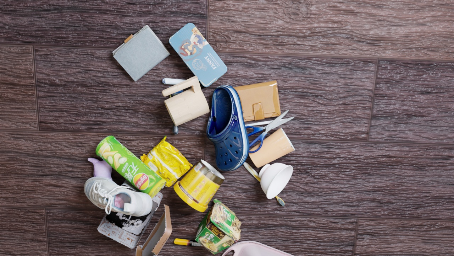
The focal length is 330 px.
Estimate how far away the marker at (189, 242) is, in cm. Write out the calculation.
Edge pixels: (173, 241), (202, 245)
Actual size across the view ~ 9.3 cm
Size in pixels = sqrt((202 - 173)**2 + (245 - 241)**2) = 29 px
Distance from the camera = focal length * actual size / size in pixels = 330 * 9.3 / 29 = 105.8 cm
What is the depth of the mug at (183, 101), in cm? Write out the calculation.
Edge pixels: (167, 109), (203, 93)
Actual size across the view ~ 11.0 cm
Size in pixels = sqrt((203 - 167)**2 + (109 - 93)**2) = 39 px
Distance from the camera = focal length * actual size / size in pixels = 330 * 11.0 / 39 = 93.1 cm
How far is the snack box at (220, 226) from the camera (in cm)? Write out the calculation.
Edge pixels: (232, 211), (204, 247)
Actual size across the view ~ 13.9 cm
Size in pixels = sqrt((232 - 204)**2 + (247 - 211)**2) = 46 px
Distance from the camera = focal length * actual size / size in pixels = 330 * 13.9 / 46 = 99.7 cm
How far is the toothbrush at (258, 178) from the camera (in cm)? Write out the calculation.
Edge pixels: (244, 162), (284, 205)
Actual size across the view ~ 18.3 cm
Size in pixels = sqrt((284 - 244)**2 + (205 - 162)**2) = 59 px
Distance from the camera = focal length * actual size / size in pixels = 330 * 18.3 / 59 = 102.4 cm
